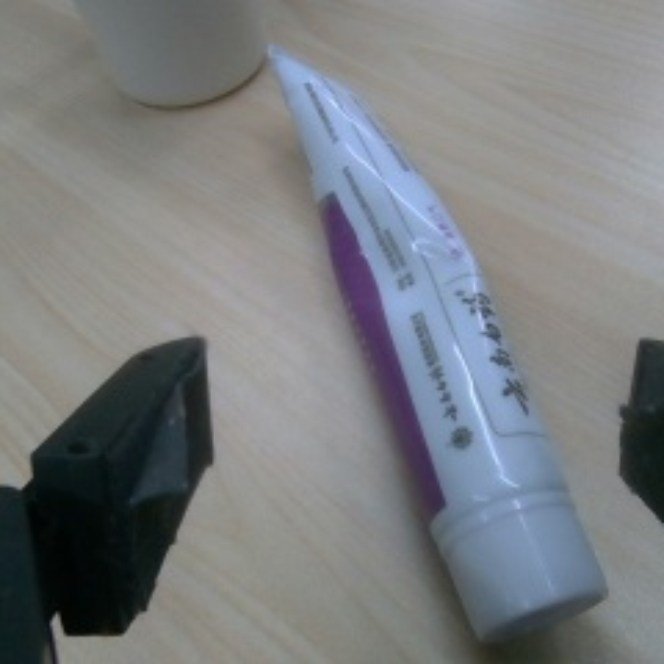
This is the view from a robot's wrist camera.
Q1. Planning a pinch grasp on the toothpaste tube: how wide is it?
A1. It measures about 3.2cm.

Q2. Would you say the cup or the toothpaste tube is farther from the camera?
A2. The cup.

